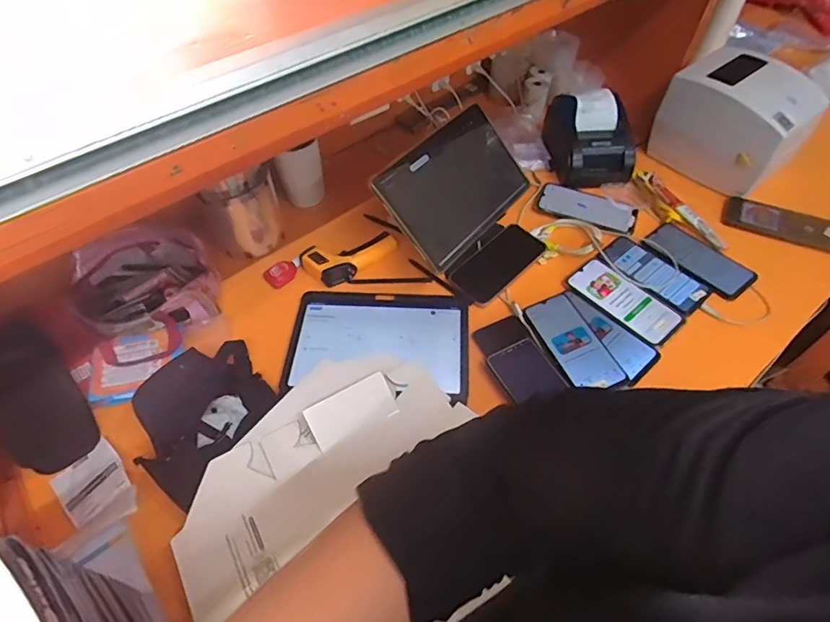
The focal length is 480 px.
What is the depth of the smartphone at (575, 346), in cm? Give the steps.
Edge pixels: (540, 302), (606, 387)
Physical span across the view ≈ 15.2 cm
Apparent span = √((606 − 540)² + (387 − 302)²) = 108 px
Distance = focal length × physical span ÷ apparent span = 480 × 15.2 ÷ 108 = 67.6 cm
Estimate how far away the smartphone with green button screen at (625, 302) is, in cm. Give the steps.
Edge pixels: (578, 270), (672, 334)
Physical span across the view ≈ 17.4 cm
Apparent span = √((672 − 578)² + (334 − 270)²) = 114 px
Distance = focal length × physical span ÷ apparent span = 480 × 17.4 ÷ 114 = 73.3 cm
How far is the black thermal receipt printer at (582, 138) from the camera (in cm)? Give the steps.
Edge pixels: (590, 90), (590, 187)
Physical span across the view ≈ 18.0 cm
Apparent span = 187 − 90 = 97 px
Distance = focal length × physical span ÷ apparent span = 480 × 18.0 ÷ 97 = 89.1 cm
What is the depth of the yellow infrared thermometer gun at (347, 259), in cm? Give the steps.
Edge pixels: (300, 265), (396, 245)
Physical span across the view ≈ 15.9 cm
Apparent span = √((396 − 300)² + (265 − 245)²) = 98 px
Distance = focal length × physical span ÷ apparent span = 480 × 15.9 ÷ 98 = 77.9 cm
